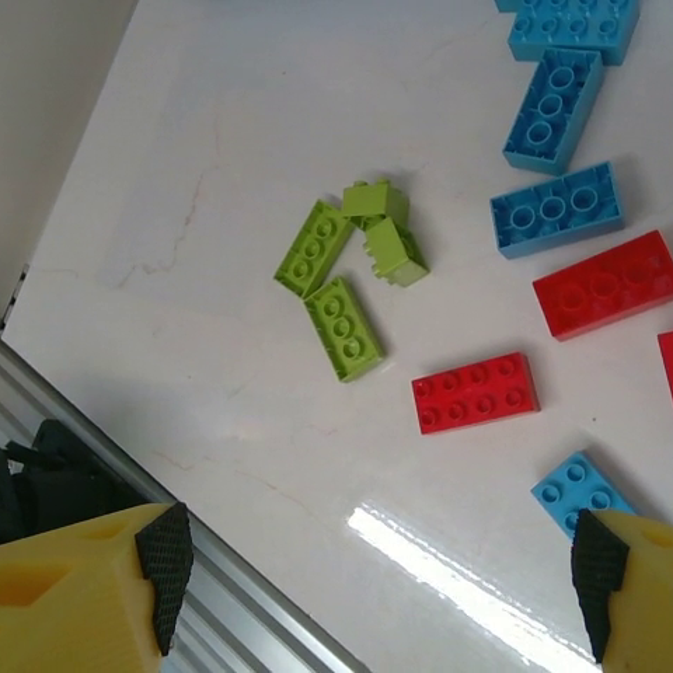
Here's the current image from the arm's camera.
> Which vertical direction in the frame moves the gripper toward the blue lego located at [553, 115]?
up
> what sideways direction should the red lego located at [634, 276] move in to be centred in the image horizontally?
left
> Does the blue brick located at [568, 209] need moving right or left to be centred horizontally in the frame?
left
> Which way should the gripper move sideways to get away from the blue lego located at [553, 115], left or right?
left
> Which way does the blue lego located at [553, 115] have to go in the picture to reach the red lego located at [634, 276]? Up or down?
down
